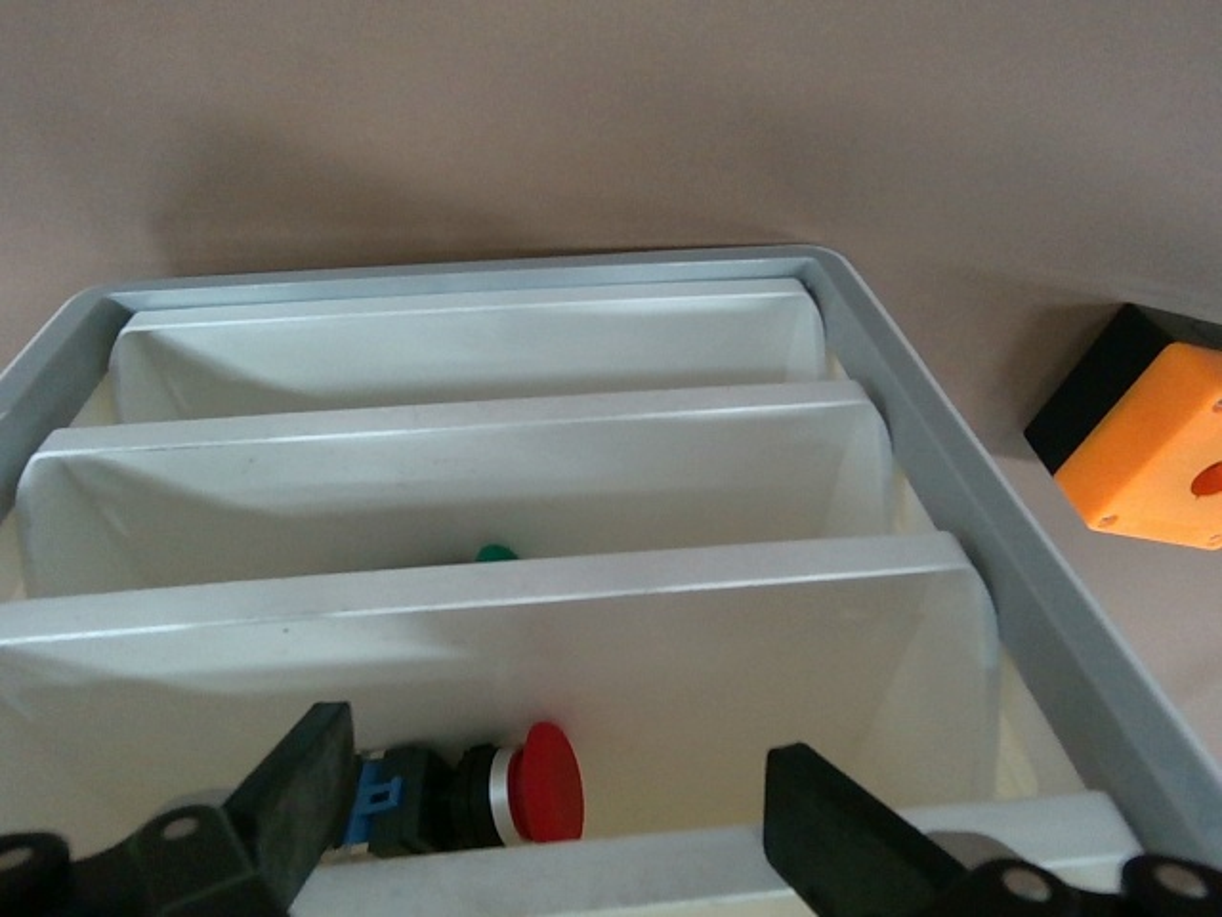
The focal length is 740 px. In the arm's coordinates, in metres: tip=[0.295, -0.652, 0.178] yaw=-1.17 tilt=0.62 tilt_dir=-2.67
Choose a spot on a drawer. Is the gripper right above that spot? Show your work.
Drawer: pixel (575, 633)
Going straight down, the gripper lands at: (568, 639)
Error right in the picture ≈ 0.002 m
Error up in the picture ≈ 0.003 m
Picture right, in the arm's axes = (cos(yaw), sin(yaw)) = (cos(-1.17), sin(-1.17)) = (0.390, -0.921)
Picture up, in the arm's axes = (-sin(yaw), cos(yaw)) = (0.921, 0.390)
Move = error right × picture right + error up × picture up = 0.002 × (0.390, -0.921) + 0.003 × (0.921, 0.390) = (0.004, -0.001) m
Goal = tip + move = (0.295, -0.652) + (0.004, -0.001) = (0.299, -0.653) m
Length of the move = √(0.004² + (-0.001)²) = 0.004 m
Lined up (within 0.02 m)? 0.004 < 0.02, so yes
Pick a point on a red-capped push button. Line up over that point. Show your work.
Red-capped push button: pixel (487, 791)
Going straight down, the gripper lands at: (568, 639)
Error right in the picture ≈ -0.026 m
Error up in the picture ≈ -0.050 m
Picture right, in the arm's axes = (cos(yaw), sin(yaw)) = (cos(-1.17), sin(-1.17)) = (0.390, -0.921)
Picture up, in the arm's axes = (-sin(yaw), cos(yaw)) = (0.921, 0.390)
Move = error right × picture right + error up × picture up = -0.026 × (0.390, -0.921) + (-0.050) × (0.921, 0.390) = (-0.056, 0.004) m
Goal = tip + move = (0.295, -0.652) + (-0.056, 0.004) = (0.239, -0.648) m
Length of the move = √((-0.056)² + 0.004²) = 0.056 m
Already lined up (within 0.02 m)? 0.056 ≥ 0.02, so no
